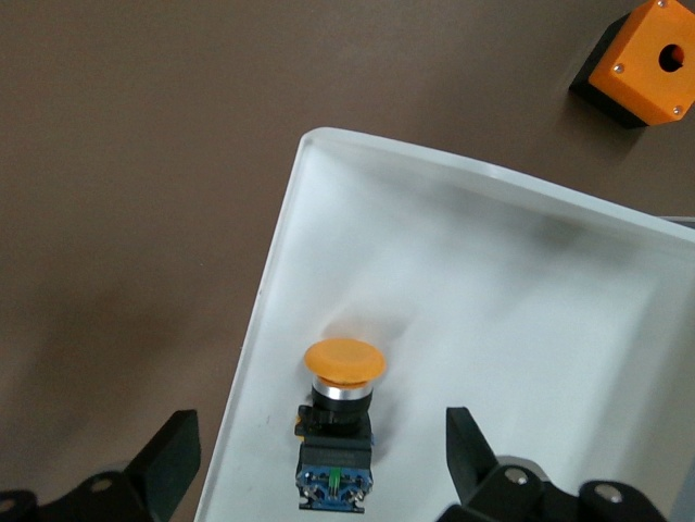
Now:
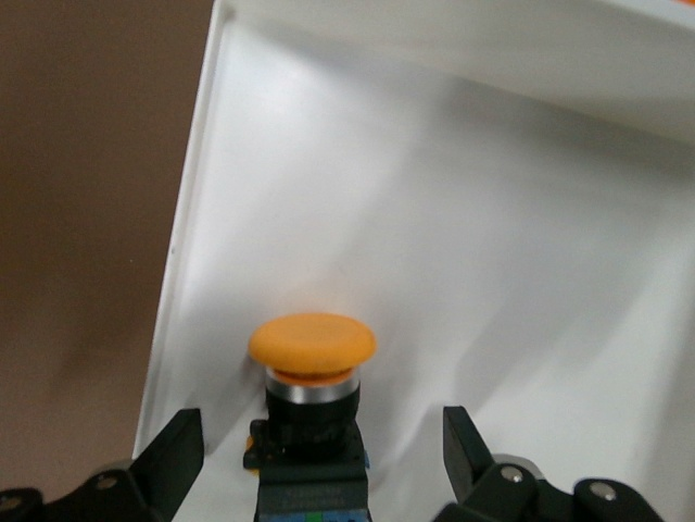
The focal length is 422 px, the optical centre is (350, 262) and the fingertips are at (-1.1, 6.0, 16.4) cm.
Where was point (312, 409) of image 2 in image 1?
[340, 403]
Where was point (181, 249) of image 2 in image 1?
[265, 291]
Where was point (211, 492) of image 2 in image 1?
[269, 447]
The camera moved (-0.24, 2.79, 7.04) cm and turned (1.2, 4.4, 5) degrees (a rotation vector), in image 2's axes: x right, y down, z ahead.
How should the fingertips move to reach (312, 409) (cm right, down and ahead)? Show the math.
Match in image 1: (340, 403)
Lens distortion: small
Corrected for the turn = (340, 403) rotated by (-1.2, -4.4, -5) degrees = (320, 415)
Parallax in x = 320 − 312 = 8 px, too small to triangulate
Depth by eye ≈ 12.9 cm
Right of the camera = (x − centre x) × depth / focal length = (312 − 350) × 12.9 / 422 = -1.2 cm
Down from the camera = (y − centre y) × depth / focal length = (409 − 262) × 12.9 / 422 = 4.5 cm
From the fingertips = (right, down, depth) − fingertips = (-1.2, 4.5, 12.9) − (-1.1, 6.0, 16.4) = (-0.1, -1.5, -3.5) cm
Would the fingertips close on that exact spot? no
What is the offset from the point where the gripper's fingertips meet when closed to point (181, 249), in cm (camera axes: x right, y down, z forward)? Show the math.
Match in image 1: (265, 291)
Lens distortion: small
Corrected for the turn = (265, 291) rotated by (-1.2, -4.4, -5) degrees = (234, 309)
Parallax in y = 309 − 249 = 60 px
Pixels from centre = 309 − 262 = 47 px
Depth = (focal length × move down − pixels from centre × move ahead) / parallax = (422 × 2.79 − 47 × 7.04) / 60 = (1177.38 − 330.88) / 60 = 846.5 / 60 = 14.1 cm
Right of the camera = (x − centre x) × depth / focal length = (181 − 350) × 14.1 / 422 = -5.6 cm
Down from the camera = (y − centre y) × depth / focal length = (249 − 262) × 14.1 / 422 = -0.4 cm
From the fingertips = (right, down, depth) − fingertips = (-5.6, -0.4, 14.1) − (-1.1, 6.0, 16.4) = (-4.5, -6.4, -2.3) cm
Would the fingertips close on that exact spot? no
